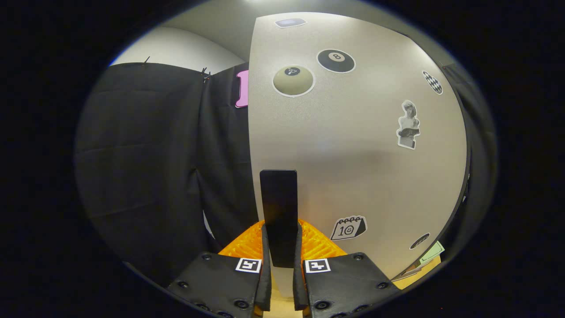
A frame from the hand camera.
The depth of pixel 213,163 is 0.531 m.
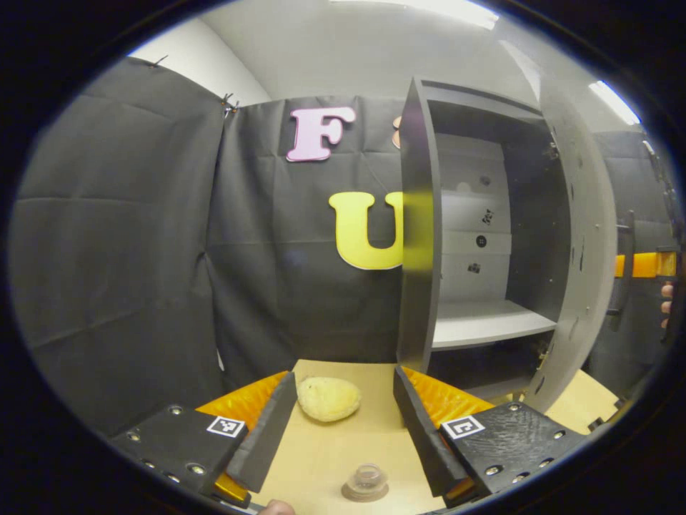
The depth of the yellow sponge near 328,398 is 0.492 m.
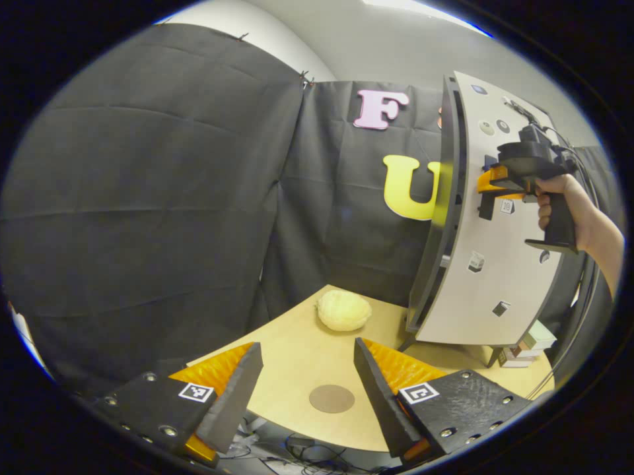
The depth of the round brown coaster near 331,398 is 0.342 m.
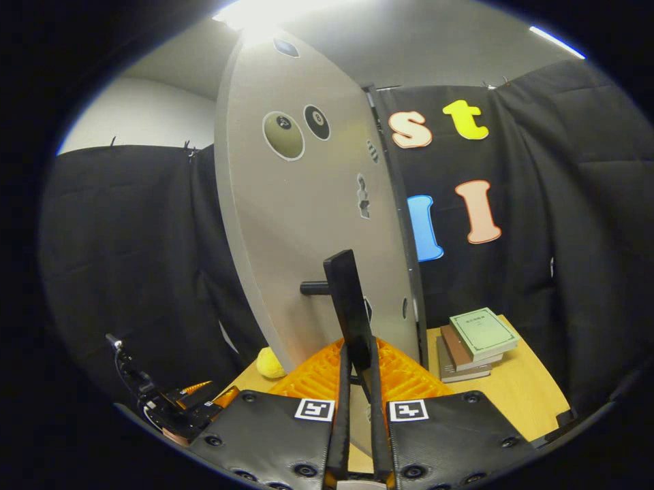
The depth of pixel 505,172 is 0.657 m.
